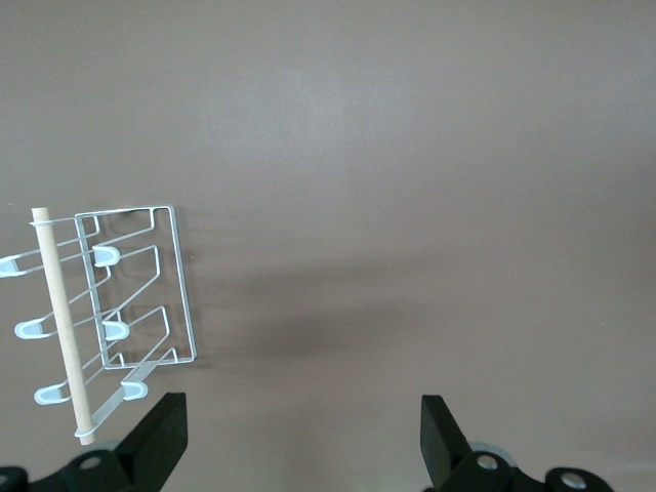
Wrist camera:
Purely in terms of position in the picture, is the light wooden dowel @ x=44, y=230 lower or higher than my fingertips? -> In the picture, the light wooden dowel @ x=44, y=230 appears higher than the fingertips.
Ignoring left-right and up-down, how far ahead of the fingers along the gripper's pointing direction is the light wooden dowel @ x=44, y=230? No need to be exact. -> Something like 0.22 m.
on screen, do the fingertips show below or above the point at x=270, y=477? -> In the picture, the fingertips are above the point at x=270, y=477.
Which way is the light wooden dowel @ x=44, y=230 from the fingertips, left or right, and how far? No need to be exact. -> My estimate is 0.26 m to the left.
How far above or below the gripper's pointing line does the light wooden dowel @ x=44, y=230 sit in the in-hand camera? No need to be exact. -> Around 0.06 m up, I think.
